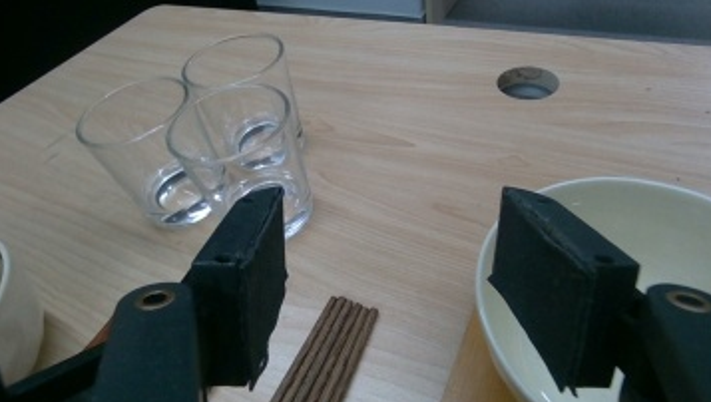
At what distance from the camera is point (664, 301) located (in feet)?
0.216

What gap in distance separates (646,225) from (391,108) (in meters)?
0.220

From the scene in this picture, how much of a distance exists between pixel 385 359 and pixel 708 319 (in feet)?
0.591

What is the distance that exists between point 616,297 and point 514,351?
0.457ft

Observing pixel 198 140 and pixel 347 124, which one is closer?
pixel 198 140

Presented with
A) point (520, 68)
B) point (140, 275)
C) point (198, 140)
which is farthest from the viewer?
point (520, 68)

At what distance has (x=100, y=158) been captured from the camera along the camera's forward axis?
26.5 cm

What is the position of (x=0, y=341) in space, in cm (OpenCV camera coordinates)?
(-17.5, 6.9, 21.3)

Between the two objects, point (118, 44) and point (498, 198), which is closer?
point (498, 198)

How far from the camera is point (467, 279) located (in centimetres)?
24.9

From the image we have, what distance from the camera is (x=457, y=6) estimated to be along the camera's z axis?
1.697 metres

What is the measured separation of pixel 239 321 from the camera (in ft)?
0.229

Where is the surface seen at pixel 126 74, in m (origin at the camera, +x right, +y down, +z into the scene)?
(-0.266, -0.147, 0.495)

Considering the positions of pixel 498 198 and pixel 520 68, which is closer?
pixel 498 198

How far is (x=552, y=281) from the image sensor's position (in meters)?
0.079

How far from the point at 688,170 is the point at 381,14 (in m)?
1.534

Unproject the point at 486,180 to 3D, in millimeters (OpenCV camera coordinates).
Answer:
(90, -15, 298)

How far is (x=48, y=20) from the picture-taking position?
4.128 ft

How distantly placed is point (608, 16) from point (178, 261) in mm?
1678

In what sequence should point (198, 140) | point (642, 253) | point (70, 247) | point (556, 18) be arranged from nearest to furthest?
point (642, 253) → point (198, 140) → point (70, 247) → point (556, 18)

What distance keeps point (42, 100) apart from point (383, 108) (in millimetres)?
399

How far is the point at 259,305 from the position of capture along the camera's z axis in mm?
75

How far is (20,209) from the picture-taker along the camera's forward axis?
0.358m
